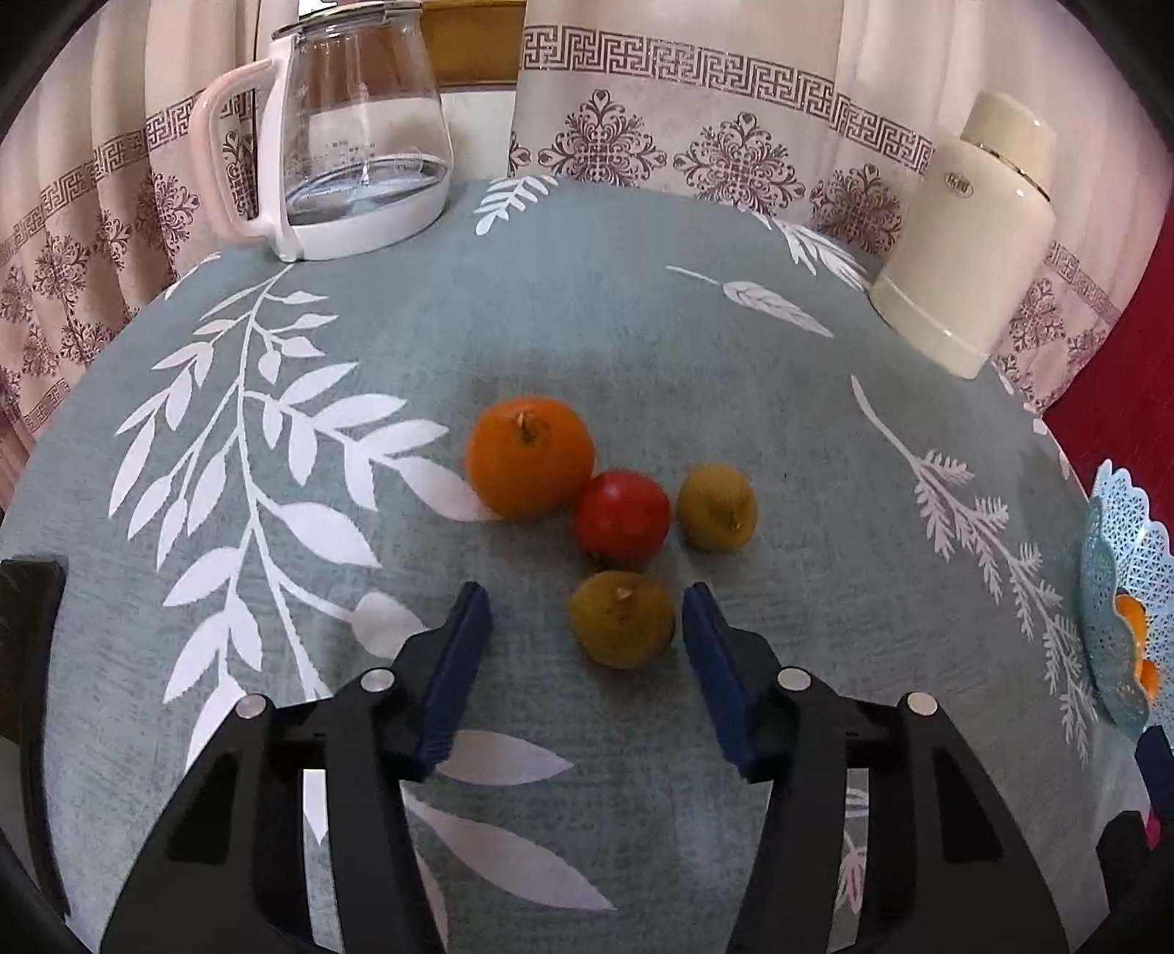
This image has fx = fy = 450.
Do you know how wide the red tomato is? Round it. ~3 cm
Estimate how far the small yellow fruit seen at (x=621, y=614) lies from the red tomato seen at (x=621, y=511) in the physical scene. Round it. ~3 cm
Distance of the small yellow fruit seen at (x=621, y=614) from the lens? Round it. ~11 cm
Give the depth of the red tomato relative to the camera. Round it. ~12 cm
